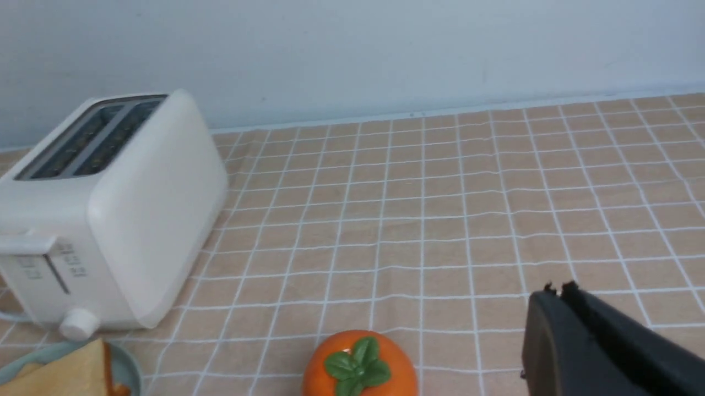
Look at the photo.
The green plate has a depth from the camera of 0.451 metres.
